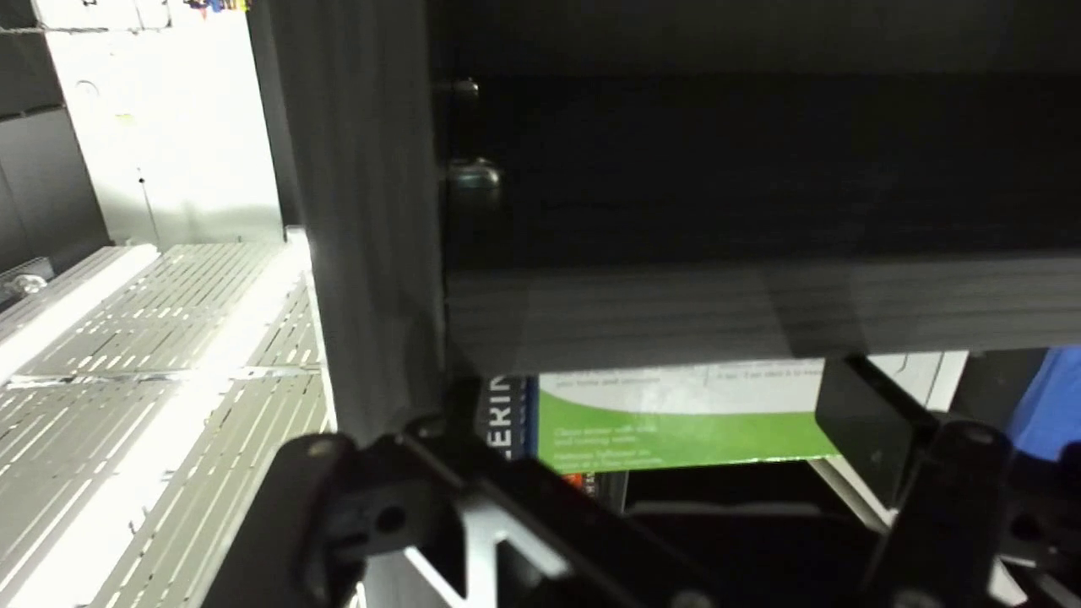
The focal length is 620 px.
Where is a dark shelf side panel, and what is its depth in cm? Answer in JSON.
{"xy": [363, 212], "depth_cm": 11.5}
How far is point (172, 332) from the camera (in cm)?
478.8
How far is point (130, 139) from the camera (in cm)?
566.8
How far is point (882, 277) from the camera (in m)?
0.140
